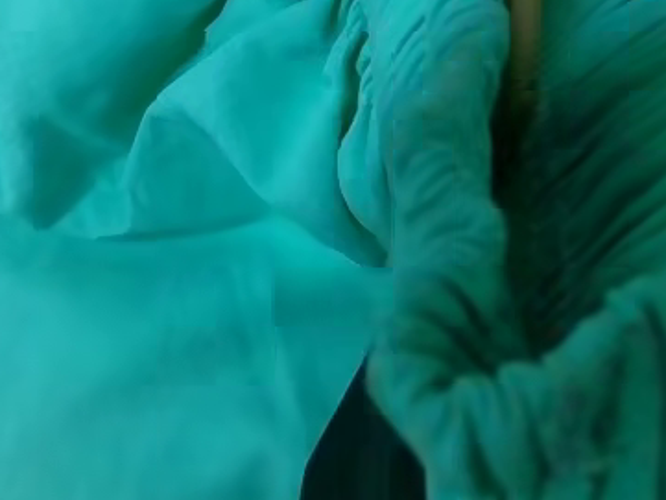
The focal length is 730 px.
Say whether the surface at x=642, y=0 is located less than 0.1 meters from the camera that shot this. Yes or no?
yes

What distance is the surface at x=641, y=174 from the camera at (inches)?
2.6

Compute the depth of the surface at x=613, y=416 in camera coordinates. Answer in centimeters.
6.0

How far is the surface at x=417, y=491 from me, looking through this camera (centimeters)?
6.1

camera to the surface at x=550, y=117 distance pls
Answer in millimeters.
71

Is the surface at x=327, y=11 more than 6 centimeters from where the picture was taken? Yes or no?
yes

